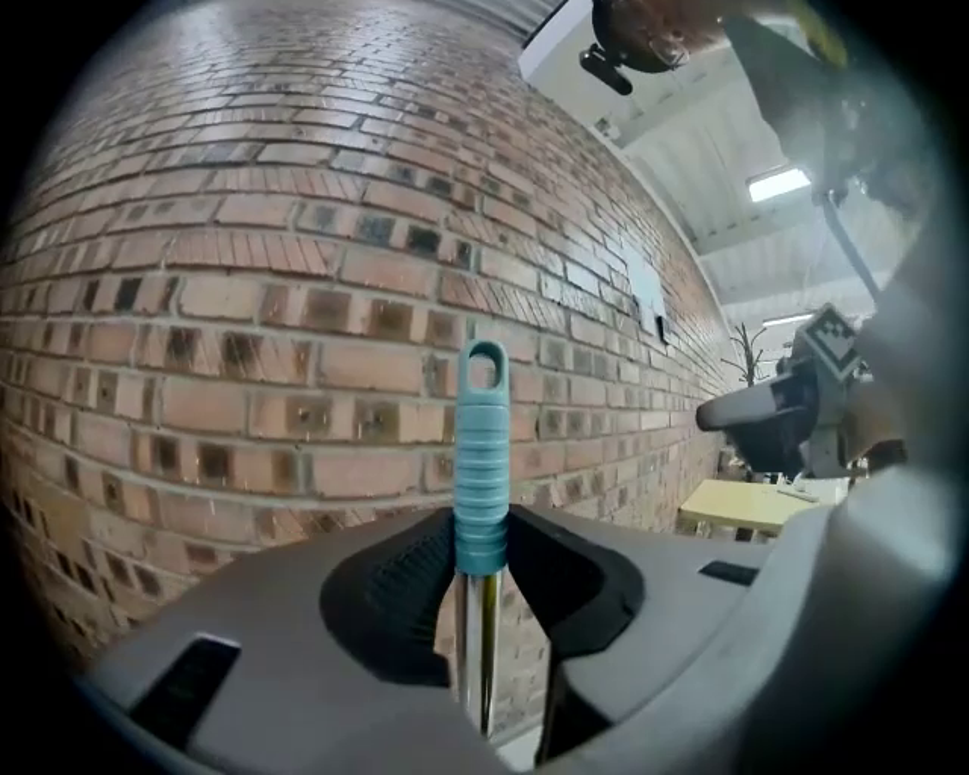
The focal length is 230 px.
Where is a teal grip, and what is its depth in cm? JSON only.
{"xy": [482, 424], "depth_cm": 9.5}
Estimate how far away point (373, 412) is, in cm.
23.2
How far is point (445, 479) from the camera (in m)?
0.267
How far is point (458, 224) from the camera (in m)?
0.301
